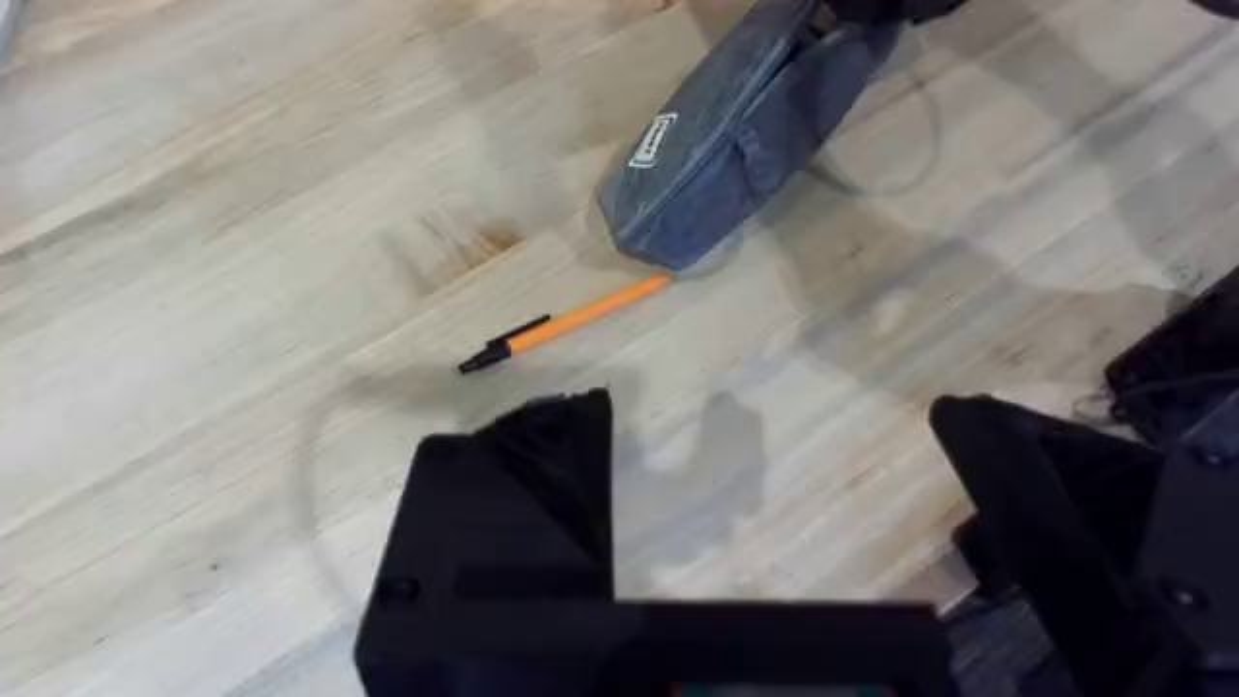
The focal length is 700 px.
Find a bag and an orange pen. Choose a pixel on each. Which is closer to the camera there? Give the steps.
Bag: pixel (742, 126), depth ≈ 38.0 cm
Orange pen: pixel (535, 332), depth ≈ 44.0 cm
Depths: 38.0 < 44.0
Answer: bag
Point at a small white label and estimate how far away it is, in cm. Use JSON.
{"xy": [647, 151], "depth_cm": 42.1}
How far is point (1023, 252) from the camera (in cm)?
51.3
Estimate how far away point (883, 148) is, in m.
0.50
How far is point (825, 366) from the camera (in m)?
0.48
